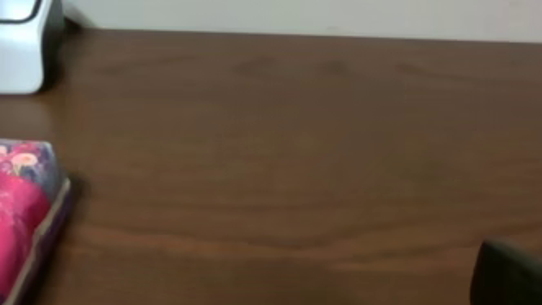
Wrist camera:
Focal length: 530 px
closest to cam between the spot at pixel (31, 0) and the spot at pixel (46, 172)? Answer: the spot at pixel (46, 172)
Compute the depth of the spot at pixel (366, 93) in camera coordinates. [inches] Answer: 20 inches
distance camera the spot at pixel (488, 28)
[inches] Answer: 24 inches
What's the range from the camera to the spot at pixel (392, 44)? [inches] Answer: 24 inches
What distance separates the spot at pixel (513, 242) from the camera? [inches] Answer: 14 inches
